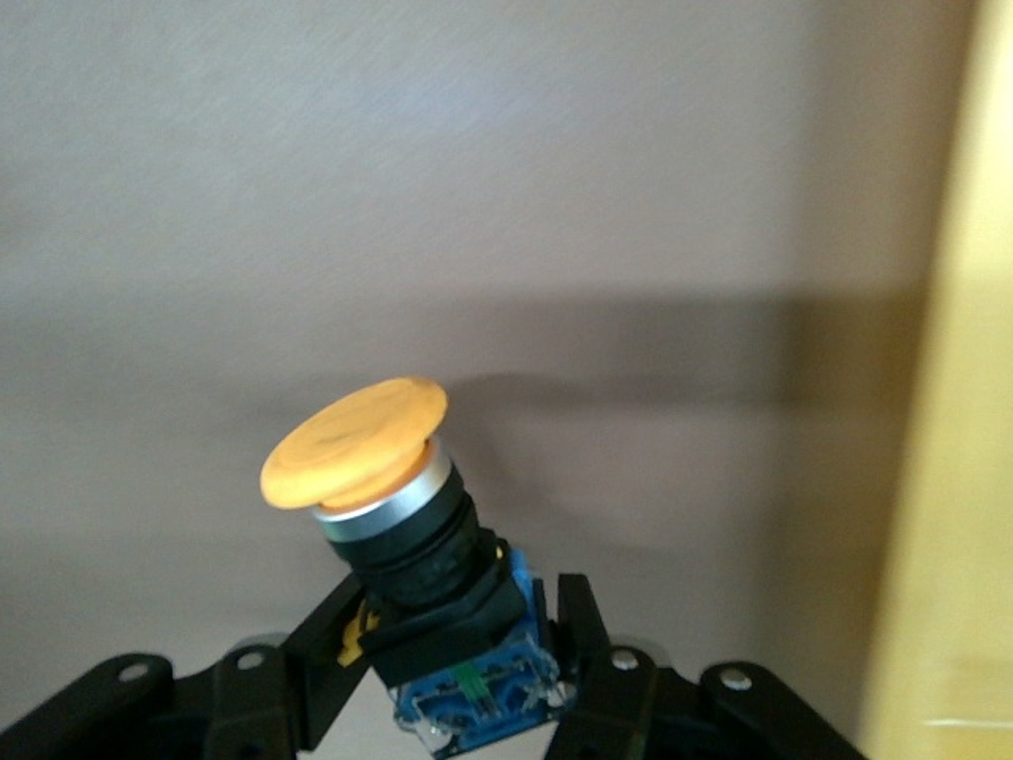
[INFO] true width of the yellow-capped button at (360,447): 4.0 cm
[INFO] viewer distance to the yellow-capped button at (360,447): 11.7 cm
